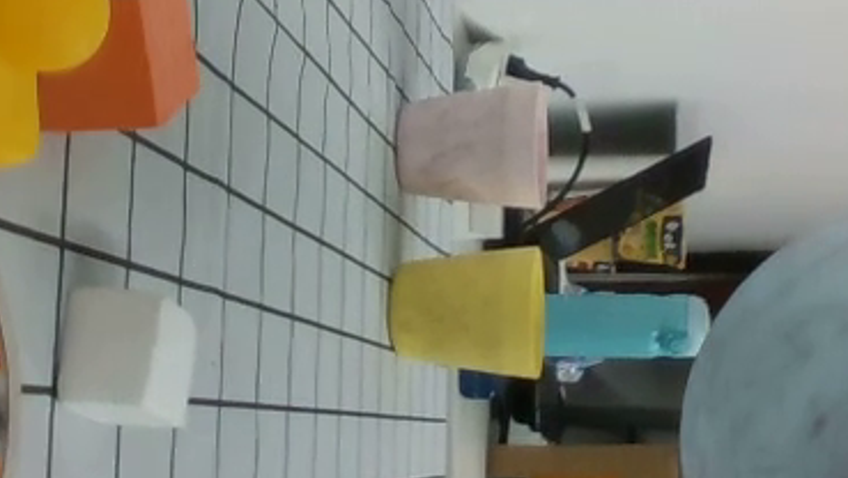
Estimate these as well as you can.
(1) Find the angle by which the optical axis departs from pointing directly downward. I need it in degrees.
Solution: Approximately 80°
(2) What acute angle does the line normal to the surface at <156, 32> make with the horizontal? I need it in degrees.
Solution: Approximately 88°
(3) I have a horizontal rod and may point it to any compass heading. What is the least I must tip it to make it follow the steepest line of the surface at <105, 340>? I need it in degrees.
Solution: Approximately 78°
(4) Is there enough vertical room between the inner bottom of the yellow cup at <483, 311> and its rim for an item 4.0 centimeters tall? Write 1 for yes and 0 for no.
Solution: 1
